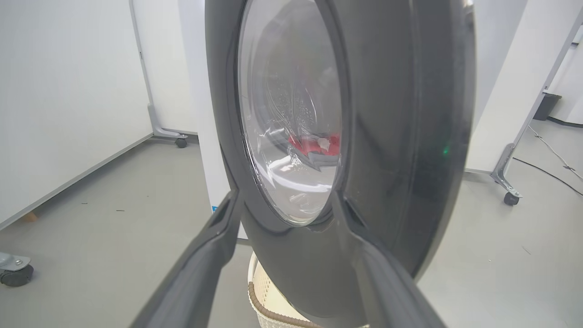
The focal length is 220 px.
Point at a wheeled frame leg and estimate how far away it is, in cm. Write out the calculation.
Pixel: (513, 196)
Endpoints: (501, 154), (509, 205)
Span in pixels = √((509 - 501)² + (205 - 154)²) = 52 px
Physical span ≈ 24.3 cm
Distance = focal length · physical span / span in pixels = 220 · 24.3 / 52 = 102.8 cm
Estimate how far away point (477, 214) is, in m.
0.89
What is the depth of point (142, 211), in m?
0.81
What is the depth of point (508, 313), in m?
0.54
